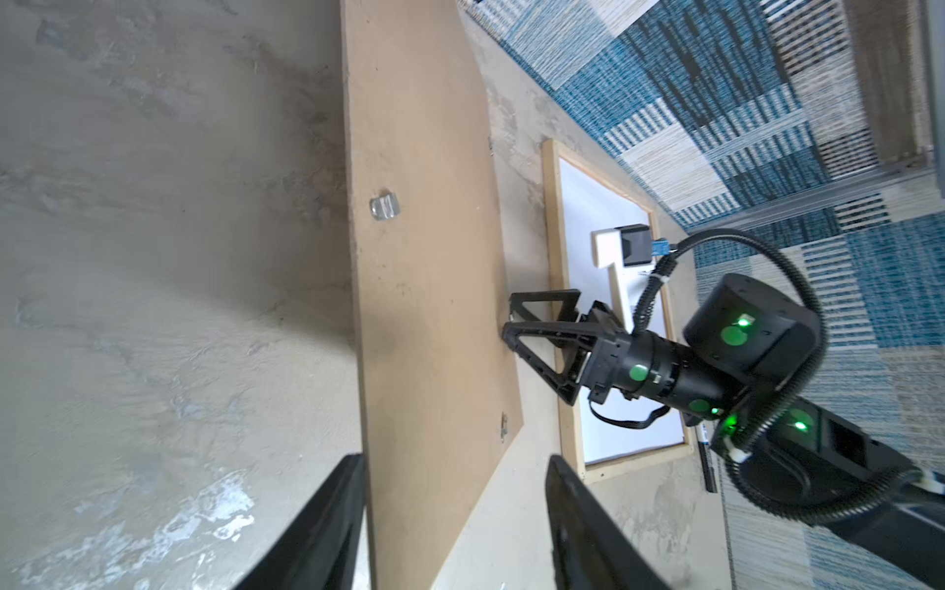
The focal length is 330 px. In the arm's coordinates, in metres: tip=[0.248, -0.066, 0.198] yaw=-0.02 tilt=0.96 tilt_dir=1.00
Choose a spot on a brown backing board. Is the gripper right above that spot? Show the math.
Brown backing board: at (428, 259)
Spot straight below the gripper: (407, 462)
Gap right in the picture ≈ 0.019 m
Gap up in the picture ≈ 0.081 m
Picture right, in the arm's axes = (cos(yaw), sin(yaw)) = (cos(-0.02), sin(-0.02)) = (1.000, -0.020)
Picture up, in the arm's axes = (-sin(yaw), cos(yaw)) = (0.020, 1.000)
Move = gap right * picture right + gap up * picture up = 0.019 * (1.000, -0.020) + 0.081 * (0.020, 1.000) = (0.021, 0.081) m
Target = tip + move = (0.248, -0.066) + (0.021, 0.081) = (0.269, 0.015) m
Length of the move = sqrt(0.021^2 + 0.081^2) = 0.084 m
Lined up (within 0.02 m)? 0.084 >= 0.02, so no
